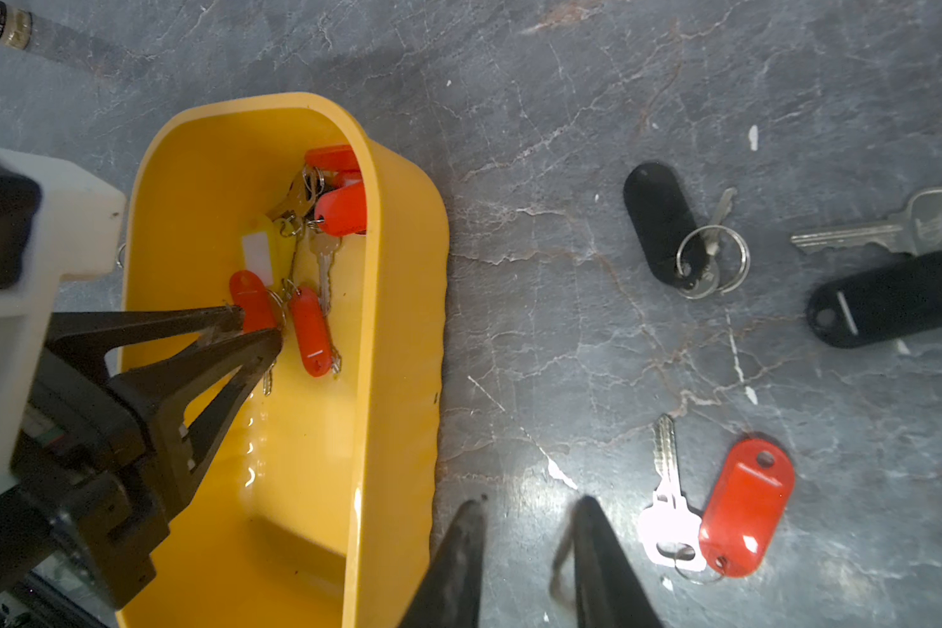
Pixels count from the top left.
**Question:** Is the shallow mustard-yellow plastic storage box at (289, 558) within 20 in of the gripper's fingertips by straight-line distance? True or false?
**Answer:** true

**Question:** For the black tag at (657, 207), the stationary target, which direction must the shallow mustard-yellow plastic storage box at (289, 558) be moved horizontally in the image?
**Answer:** right

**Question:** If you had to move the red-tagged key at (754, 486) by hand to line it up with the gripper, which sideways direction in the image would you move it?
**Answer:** left

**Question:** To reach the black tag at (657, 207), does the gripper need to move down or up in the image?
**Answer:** up

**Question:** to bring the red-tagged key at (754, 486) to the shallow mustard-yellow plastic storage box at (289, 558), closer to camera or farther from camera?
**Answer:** farther

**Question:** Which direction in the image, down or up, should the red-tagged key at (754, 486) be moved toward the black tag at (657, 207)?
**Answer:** up

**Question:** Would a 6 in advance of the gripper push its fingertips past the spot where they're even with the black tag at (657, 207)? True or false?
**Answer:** true

